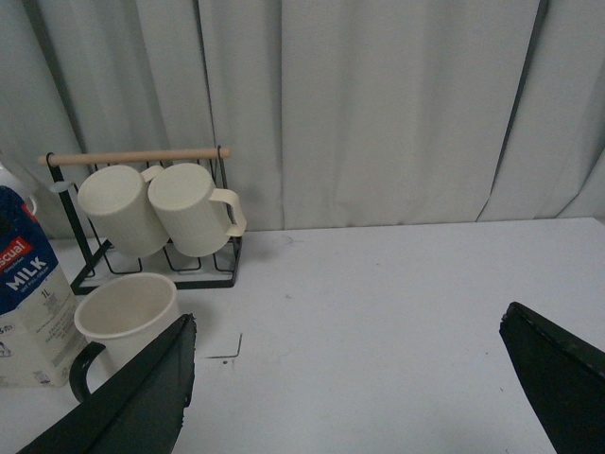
1. Check if the point at <96, 74> is closer to camera than the point at <446, 241>.
a: No
b: Yes
b
2. How much is the distance from the point at <206, 111> to the point at <96, 74>?
a: 141 mm
b: 22 mm
c: 76 mm
d: 40 mm
a
3. Does the camera see the point at <474, 206> at a greater distance than the point at <552, 127>?
a: No
b: Yes
b
4. Where along the depth axis is the point at <206, 111>, counting from the camera?
a: 294 mm
b: 507 mm
c: 873 mm
b
5. The point at <95, 384> and the point at <392, 58>: which of them is farther from the lens?
a: the point at <392, 58>
b: the point at <95, 384>
a
6. Let me check the distance from the point at <446, 241> to the point at <95, 384>.
a: 517 mm
b: 262 mm
a
